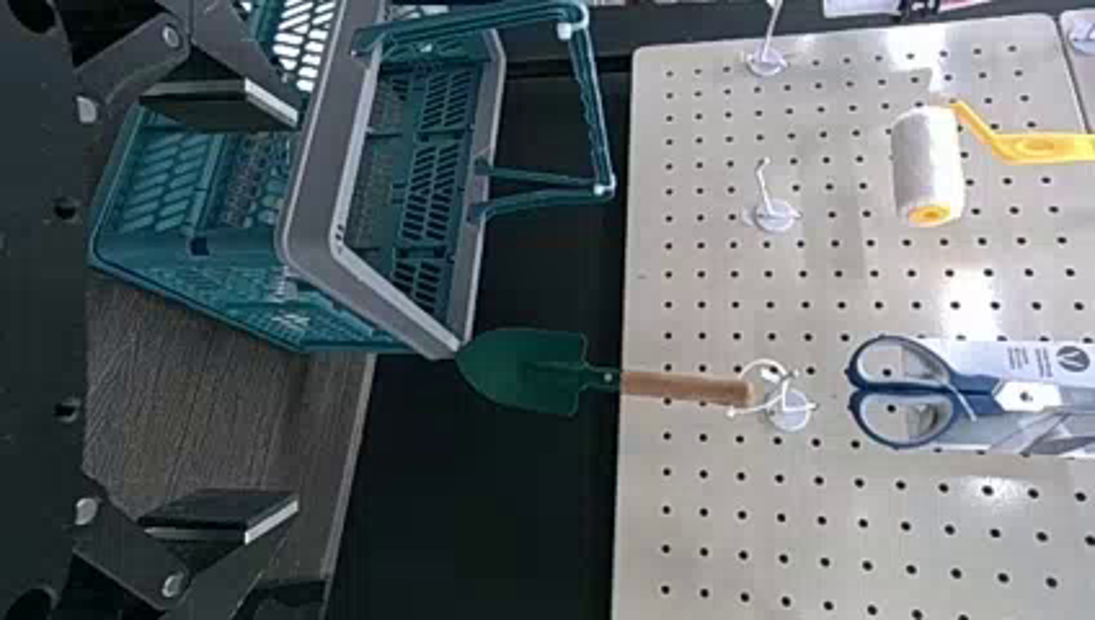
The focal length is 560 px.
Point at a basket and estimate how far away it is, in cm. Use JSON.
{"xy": [339, 269], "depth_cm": 28.2}
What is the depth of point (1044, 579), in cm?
38.7
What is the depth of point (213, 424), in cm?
40.6
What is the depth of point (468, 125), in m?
0.521
